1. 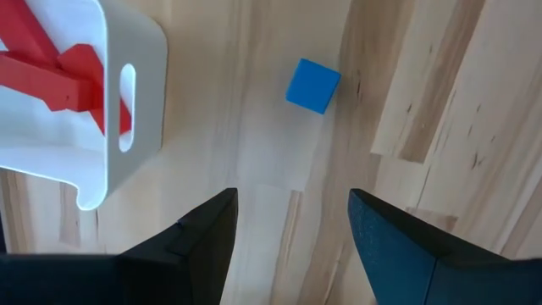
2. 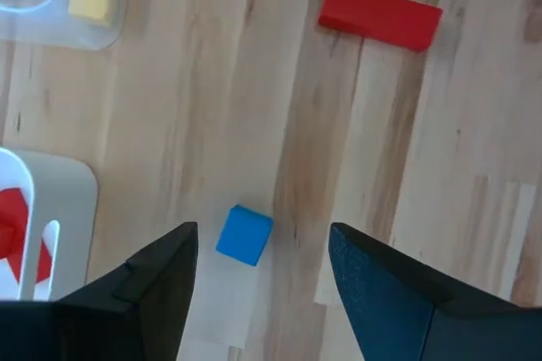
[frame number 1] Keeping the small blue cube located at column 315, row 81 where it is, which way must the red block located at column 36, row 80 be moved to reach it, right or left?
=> right
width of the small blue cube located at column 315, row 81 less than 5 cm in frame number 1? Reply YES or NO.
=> YES
